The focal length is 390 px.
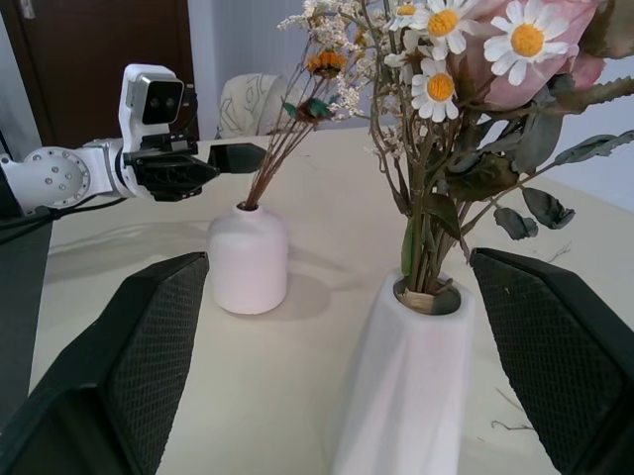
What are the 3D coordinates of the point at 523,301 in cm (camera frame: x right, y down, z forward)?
(4.4, 1.3, 7.9)

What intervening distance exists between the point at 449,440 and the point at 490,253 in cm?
14.7

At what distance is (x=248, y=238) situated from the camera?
1.085 feet

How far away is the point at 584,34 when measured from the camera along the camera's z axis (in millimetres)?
129

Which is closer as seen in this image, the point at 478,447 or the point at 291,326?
the point at 478,447

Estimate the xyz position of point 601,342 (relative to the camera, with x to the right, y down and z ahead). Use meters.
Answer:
(0.046, 0.017, 0.060)

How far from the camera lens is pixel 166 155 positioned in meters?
0.319

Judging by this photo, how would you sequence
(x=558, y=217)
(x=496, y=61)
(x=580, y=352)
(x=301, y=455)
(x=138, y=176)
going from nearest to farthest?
(x=580, y=352)
(x=496, y=61)
(x=558, y=217)
(x=301, y=455)
(x=138, y=176)

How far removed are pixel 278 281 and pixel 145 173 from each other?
149 mm

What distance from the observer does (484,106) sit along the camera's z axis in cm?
13.7

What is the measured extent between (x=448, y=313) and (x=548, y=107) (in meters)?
0.096

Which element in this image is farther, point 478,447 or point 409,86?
point 478,447

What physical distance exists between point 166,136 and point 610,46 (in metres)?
0.322

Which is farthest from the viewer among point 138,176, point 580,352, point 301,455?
point 138,176

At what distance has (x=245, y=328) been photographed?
0.351 m

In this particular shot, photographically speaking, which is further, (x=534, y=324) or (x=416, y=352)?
(x=416, y=352)

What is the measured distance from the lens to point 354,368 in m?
0.207

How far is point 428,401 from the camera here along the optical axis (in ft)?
0.602

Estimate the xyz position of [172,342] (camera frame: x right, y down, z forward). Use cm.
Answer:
(-2.7, 2.1, 7.7)

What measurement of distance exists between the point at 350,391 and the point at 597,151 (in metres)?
0.160

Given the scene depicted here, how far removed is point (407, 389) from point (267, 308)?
7.97 inches

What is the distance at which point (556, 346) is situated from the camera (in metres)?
0.069

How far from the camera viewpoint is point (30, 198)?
34.7 centimetres
